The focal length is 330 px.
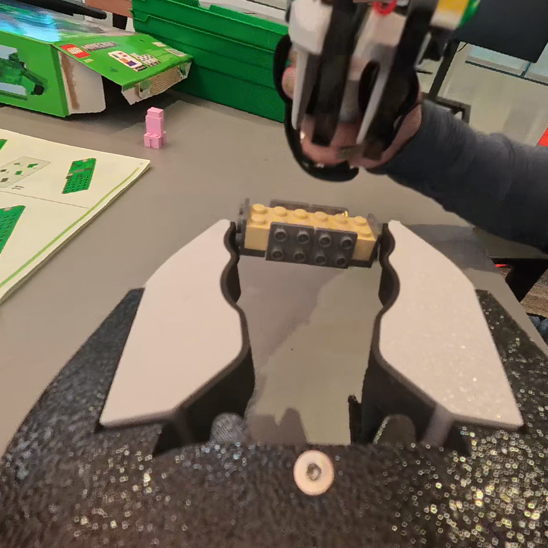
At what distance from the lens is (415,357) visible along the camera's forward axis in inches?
2.78

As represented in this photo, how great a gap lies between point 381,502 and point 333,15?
5.37 inches

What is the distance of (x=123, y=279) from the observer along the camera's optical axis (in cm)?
22.6

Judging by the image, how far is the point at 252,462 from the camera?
54 mm

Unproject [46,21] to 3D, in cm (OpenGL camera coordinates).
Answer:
(-28.2, 32.2, -42.1)

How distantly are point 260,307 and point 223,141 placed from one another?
29.7 cm

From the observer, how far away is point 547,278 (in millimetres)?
1544

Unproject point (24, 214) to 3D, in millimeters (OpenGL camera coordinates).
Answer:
(-176, 45, -255)

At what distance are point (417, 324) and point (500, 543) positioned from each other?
0.138 ft

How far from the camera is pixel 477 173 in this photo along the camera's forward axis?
26.4 cm

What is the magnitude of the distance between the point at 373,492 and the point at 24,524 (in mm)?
51

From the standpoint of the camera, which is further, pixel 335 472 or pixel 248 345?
pixel 248 345

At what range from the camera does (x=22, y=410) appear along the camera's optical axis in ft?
0.531

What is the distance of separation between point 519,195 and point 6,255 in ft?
1.320

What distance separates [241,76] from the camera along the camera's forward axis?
20.01 inches

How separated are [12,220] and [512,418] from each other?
0.301 m

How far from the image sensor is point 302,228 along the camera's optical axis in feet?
0.368

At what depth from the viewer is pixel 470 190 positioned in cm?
27.4

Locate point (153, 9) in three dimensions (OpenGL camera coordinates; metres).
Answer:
(-0.181, 0.410, -0.491)

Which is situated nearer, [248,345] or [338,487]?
[338,487]
